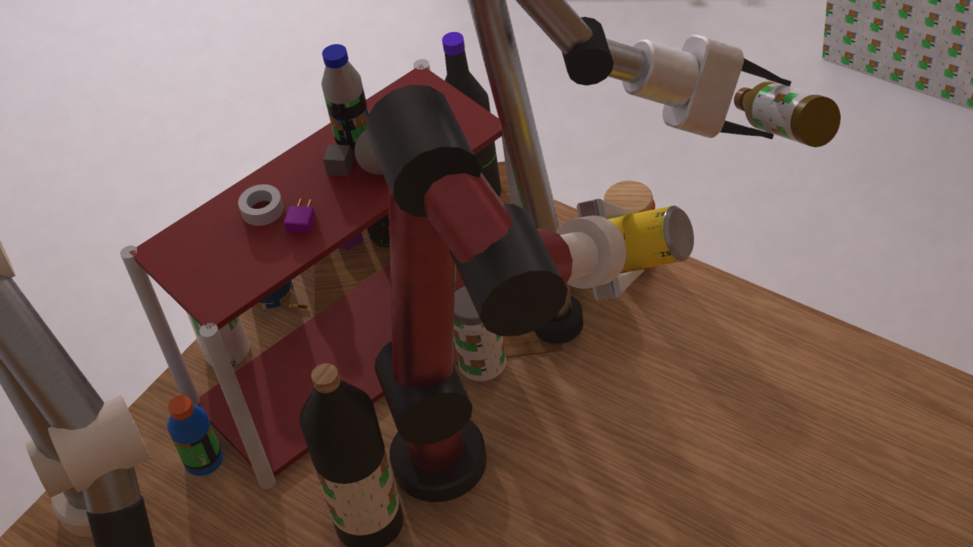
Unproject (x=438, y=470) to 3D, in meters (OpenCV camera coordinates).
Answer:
(-0.061, 0.252, 1.889)

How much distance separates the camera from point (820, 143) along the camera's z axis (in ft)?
5.779

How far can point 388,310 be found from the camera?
2.109 meters

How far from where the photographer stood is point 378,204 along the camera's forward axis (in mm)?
1815

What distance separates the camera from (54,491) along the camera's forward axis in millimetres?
1842

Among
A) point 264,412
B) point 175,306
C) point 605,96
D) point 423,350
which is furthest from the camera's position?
point 605,96

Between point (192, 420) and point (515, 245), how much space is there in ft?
2.004

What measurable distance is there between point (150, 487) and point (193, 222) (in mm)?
381

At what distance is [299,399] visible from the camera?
2.019m

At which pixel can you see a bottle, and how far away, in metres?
[193,437], 1.905 metres

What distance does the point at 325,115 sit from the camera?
11.929 ft

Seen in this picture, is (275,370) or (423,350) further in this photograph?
(275,370)

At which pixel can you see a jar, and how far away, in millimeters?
(476,342), 1950 millimeters

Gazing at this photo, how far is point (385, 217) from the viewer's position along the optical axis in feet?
7.051

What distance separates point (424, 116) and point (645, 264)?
371 mm

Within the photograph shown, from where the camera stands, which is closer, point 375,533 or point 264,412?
point 375,533

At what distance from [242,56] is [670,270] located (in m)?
1.999

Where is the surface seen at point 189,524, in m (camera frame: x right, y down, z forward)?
(-0.385, 0.326, 1.919)

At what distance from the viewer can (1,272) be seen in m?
1.584
